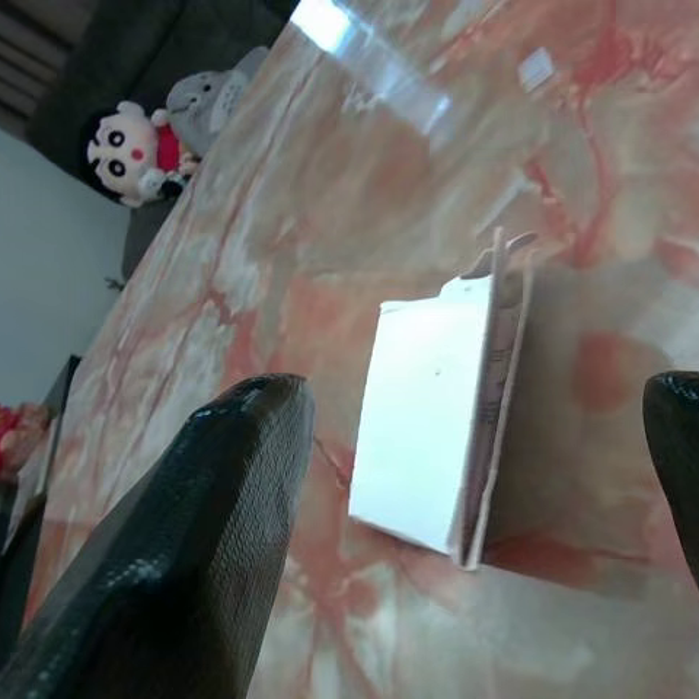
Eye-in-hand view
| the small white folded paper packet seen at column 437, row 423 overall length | 9.4 cm |
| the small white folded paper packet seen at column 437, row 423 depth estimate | 19.0 cm |
